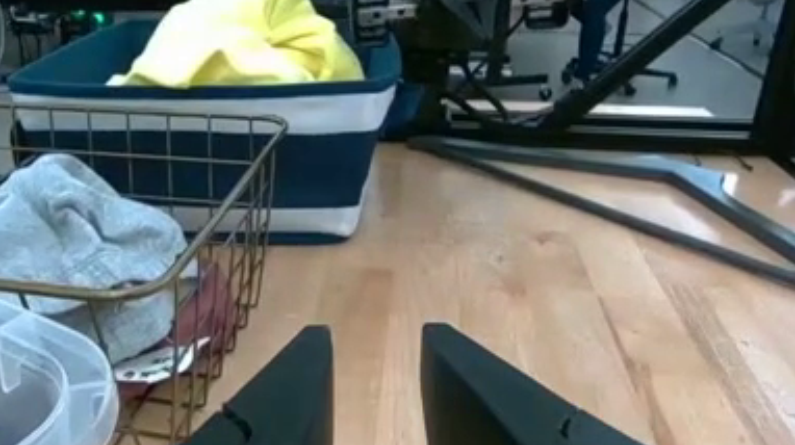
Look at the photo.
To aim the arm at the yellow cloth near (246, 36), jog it 5.9 cm to the left and 1.9 cm up.
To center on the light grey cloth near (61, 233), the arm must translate left.
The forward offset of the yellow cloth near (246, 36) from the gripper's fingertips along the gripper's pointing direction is 42.8 cm.
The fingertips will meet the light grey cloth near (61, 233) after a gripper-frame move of 14.2 cm to the left, 6.9 cm down and 23.7 cm forward.
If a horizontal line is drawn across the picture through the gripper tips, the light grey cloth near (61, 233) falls above it.
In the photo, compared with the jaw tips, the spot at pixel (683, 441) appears lower.
